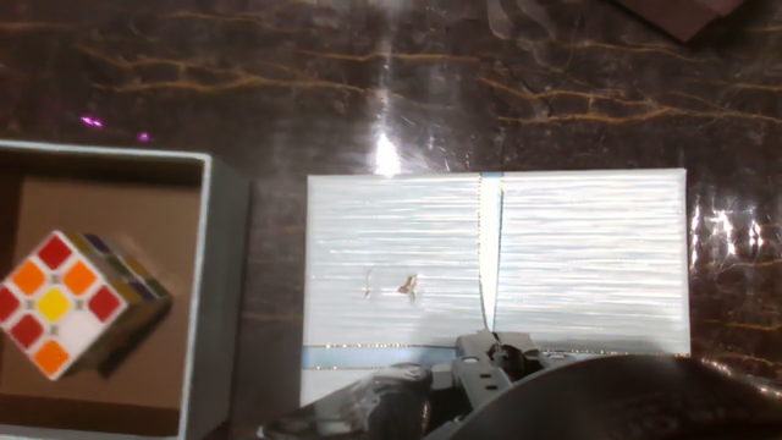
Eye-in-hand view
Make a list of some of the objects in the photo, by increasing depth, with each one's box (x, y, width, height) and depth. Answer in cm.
rubik's cube: [0, 231, 171, 149], 28.5 cm
open brown box: [0, 142, 249, 298], 34.4 cm

